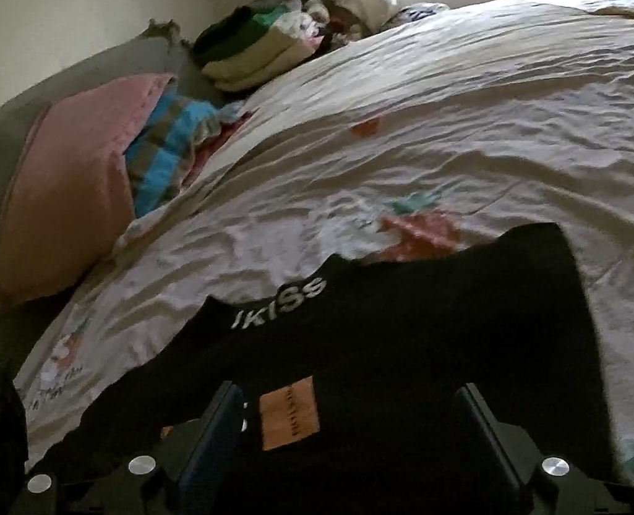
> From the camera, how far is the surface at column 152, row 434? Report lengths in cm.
27.8 cm
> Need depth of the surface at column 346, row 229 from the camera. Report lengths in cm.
37.9 cm
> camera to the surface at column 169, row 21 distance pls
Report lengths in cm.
153.1 cm
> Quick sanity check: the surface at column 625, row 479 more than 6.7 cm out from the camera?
yes
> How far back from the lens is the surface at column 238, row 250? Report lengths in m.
0.449 m
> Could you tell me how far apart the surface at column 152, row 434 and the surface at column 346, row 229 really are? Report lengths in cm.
26.6 cm
